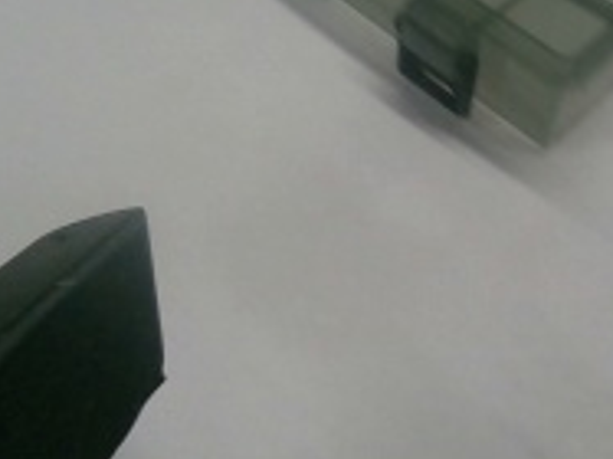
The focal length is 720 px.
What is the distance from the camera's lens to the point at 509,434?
6.54 inches

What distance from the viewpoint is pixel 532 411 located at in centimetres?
16.7

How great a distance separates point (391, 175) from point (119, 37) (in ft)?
0.346

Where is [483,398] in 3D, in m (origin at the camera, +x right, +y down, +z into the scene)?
(0.043, 0.041, 0.171)

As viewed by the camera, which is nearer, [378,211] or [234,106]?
[378,211]

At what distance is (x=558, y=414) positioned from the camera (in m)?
0.166

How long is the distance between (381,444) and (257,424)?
3.1cm

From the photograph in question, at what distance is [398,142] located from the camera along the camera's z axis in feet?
0.685

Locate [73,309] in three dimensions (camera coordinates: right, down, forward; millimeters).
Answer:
(-23, 8, 79)

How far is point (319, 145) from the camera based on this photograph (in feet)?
0.697

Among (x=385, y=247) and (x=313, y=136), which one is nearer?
(x=385, y=247)

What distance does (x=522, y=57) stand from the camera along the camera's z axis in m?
0.171

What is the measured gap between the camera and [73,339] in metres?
0.078

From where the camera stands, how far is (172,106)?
0.747 ft

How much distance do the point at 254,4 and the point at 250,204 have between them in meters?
0.077

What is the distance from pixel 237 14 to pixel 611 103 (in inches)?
4.91

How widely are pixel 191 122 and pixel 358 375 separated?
0.311 feet

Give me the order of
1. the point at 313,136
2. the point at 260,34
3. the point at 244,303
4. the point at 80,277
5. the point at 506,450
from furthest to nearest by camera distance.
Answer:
the point at 260,34 → the point at 313,136 → the point at 244,303 → the point at 506,450 → the point at 80,277

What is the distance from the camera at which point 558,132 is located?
0.632ft

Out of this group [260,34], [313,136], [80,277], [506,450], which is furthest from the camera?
[260,34]

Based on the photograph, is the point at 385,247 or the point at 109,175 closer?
the point at 385,247

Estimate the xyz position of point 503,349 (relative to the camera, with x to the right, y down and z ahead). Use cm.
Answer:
(5.0, 3.0, 17.5)
